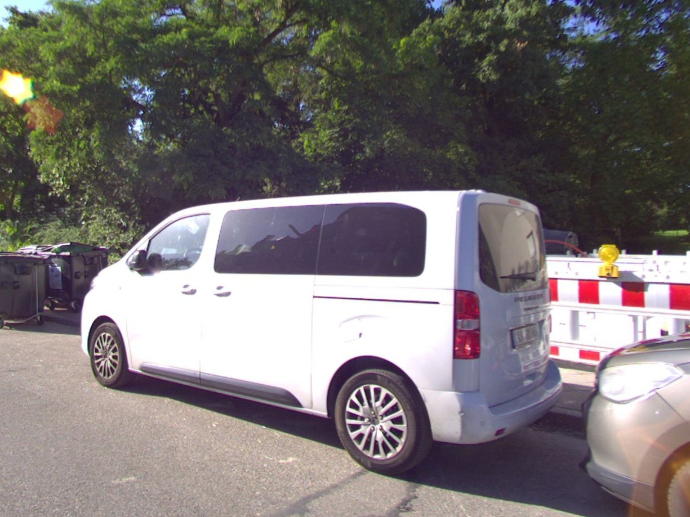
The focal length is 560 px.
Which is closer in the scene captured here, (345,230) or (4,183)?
(345,230)

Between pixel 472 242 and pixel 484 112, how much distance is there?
19902 millimetres

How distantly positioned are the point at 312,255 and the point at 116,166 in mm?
11079

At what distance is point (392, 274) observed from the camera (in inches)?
148

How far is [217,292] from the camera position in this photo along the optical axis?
183 inches

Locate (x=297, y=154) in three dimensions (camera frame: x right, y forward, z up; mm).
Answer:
(-1213, 13958, 2533)

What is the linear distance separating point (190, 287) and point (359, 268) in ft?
5.75

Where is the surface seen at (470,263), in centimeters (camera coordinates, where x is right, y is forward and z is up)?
(76, 360, -3)

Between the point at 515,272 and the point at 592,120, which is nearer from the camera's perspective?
the point at 515,272

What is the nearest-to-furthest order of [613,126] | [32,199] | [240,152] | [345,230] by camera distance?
[345,230]
[240,152]
[32,199]
[613,126]

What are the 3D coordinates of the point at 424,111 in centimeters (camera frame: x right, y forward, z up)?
(248, 1813, 453)

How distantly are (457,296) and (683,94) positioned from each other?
2409cm

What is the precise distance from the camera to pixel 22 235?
55.5ft

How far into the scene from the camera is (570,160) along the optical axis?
24956mm

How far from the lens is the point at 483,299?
3.59 meters

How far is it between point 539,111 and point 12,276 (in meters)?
19.6

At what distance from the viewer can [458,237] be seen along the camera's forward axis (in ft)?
11.8

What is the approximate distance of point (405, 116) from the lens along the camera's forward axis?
62.1ft

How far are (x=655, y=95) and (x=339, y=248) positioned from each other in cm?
2319

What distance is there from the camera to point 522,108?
22845mm

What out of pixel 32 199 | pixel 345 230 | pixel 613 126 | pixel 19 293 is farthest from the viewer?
pixel 613 126

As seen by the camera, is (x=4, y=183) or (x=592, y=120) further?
(x=592, y=120)

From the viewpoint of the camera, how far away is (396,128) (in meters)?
16.9
